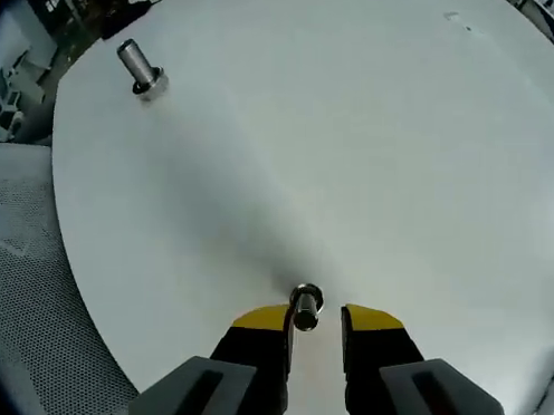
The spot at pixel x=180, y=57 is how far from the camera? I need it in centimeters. about 20.5 cm
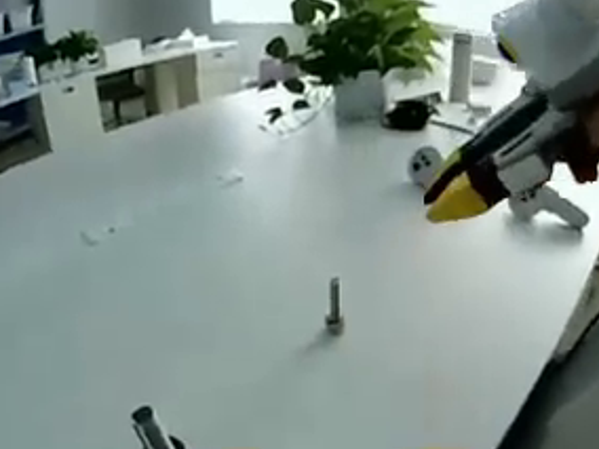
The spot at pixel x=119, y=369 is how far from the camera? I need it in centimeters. about 39.1 cm
